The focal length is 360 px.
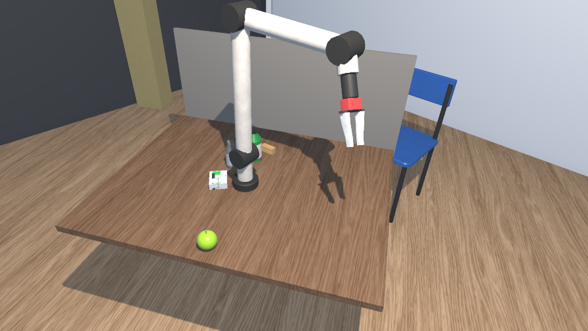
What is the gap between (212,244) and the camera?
110.1 centimetres

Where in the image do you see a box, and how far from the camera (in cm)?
(218,180), 137.4 cm

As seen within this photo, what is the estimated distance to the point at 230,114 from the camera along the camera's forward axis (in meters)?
1.841

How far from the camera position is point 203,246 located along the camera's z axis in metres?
1.095

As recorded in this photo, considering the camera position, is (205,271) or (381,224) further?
(205,271)

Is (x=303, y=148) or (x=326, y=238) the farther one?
(x=303, y=148)

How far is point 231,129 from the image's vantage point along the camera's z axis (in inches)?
68.99

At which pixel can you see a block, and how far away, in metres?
(268, 148), 1.575 metres

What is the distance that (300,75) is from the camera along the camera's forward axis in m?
1.628

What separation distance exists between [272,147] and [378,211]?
1.792 feet

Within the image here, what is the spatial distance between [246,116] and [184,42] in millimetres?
725

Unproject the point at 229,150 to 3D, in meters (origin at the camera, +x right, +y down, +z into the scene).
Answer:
(-0.258, -0.059, 1.435)

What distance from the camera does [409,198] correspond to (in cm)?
250.2

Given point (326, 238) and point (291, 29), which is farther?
point (326, 238)

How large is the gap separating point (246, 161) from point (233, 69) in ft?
1.095

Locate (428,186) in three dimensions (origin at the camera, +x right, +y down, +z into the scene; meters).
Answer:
(0.982, 0.151, 2.628)

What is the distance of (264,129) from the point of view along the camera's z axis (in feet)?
5.791

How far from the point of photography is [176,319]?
66.86 inches

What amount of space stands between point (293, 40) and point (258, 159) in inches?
25.42
